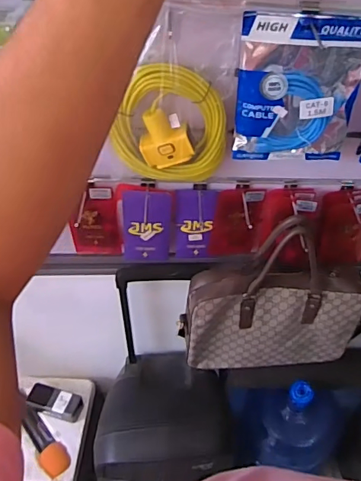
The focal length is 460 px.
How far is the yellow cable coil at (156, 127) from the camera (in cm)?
68.4
